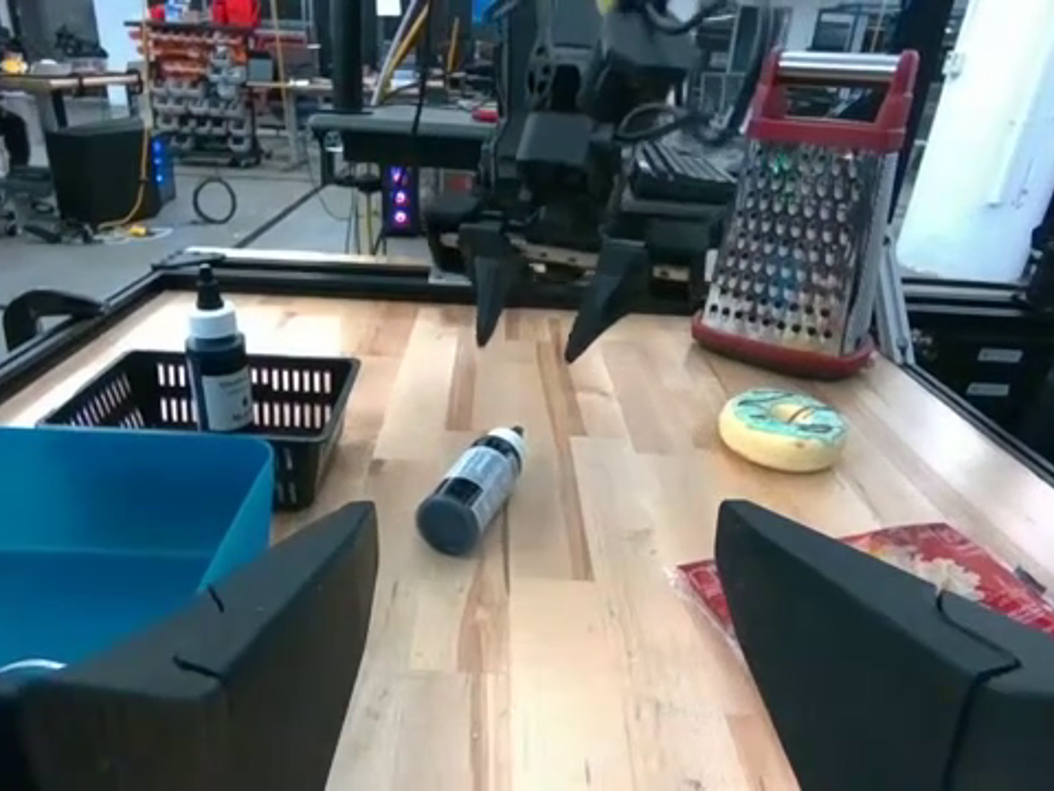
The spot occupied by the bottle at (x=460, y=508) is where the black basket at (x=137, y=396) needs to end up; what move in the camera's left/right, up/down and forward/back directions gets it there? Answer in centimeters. 21.3 centimeters to the right, 5.7 centimeters down and 9.9 centimeters back
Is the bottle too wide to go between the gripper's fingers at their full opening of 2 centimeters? yes
